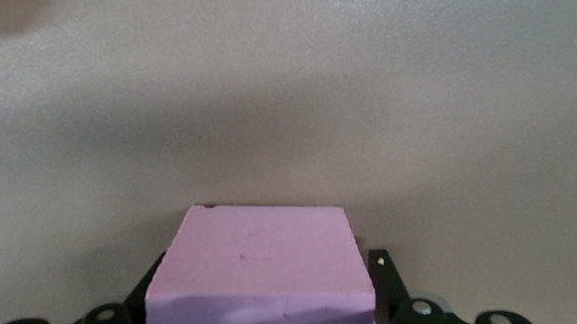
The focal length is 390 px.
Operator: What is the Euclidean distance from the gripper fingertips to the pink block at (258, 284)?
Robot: 57 millimeters
